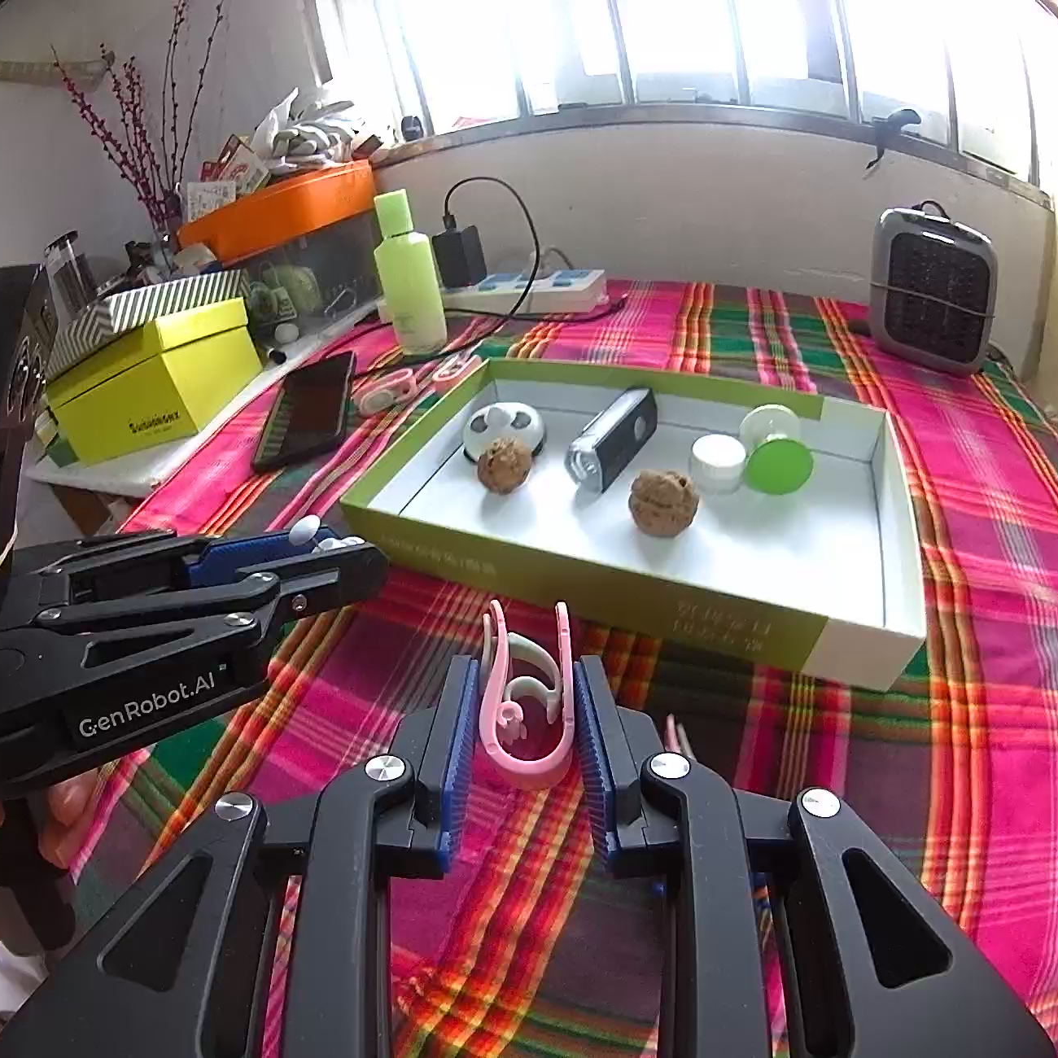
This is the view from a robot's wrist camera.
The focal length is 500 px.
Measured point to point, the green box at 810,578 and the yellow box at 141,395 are 58.2cm apart.
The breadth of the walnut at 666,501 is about 3.0cm.
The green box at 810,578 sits 18.6cm from the camera.
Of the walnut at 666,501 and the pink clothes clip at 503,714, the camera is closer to the pink clothes clip.
